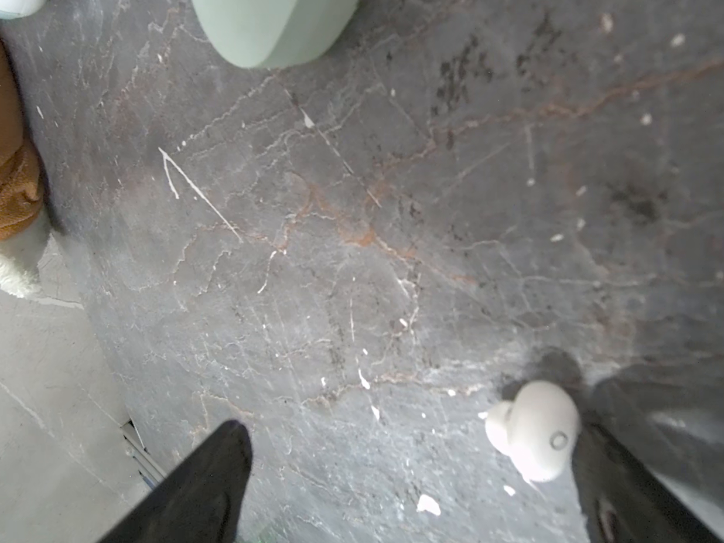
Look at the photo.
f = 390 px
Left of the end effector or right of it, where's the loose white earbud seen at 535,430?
right

